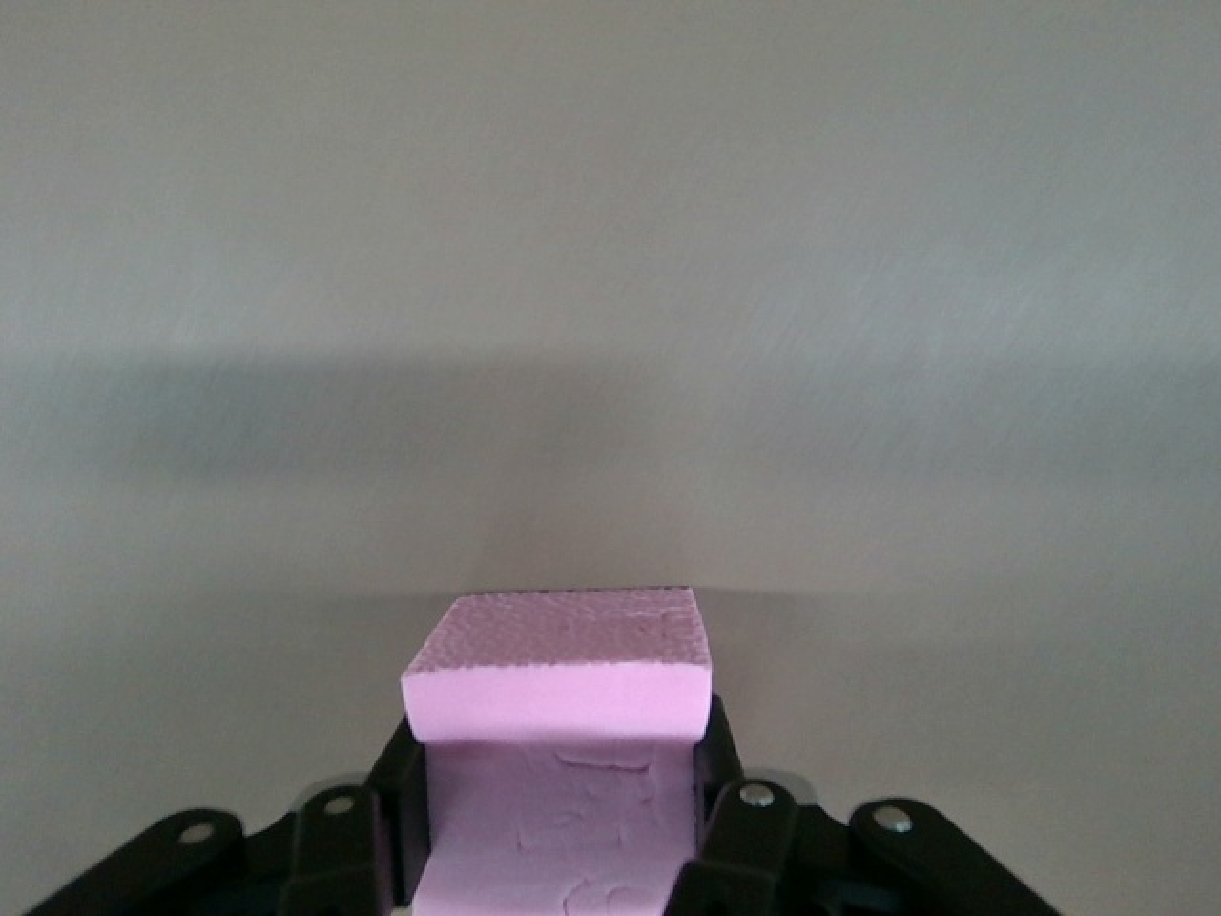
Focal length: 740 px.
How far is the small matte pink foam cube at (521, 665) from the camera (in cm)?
13.8
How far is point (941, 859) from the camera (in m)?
0.098
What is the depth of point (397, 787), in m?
0.121
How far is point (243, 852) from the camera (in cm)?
10.7
